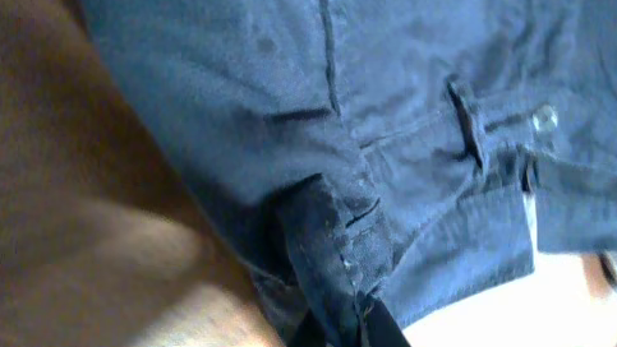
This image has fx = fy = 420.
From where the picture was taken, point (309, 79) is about 5in away.
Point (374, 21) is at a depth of 6in.
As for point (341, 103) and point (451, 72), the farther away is point (451, 72).
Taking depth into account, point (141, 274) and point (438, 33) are 6in apart.
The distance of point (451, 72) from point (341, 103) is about 3in.
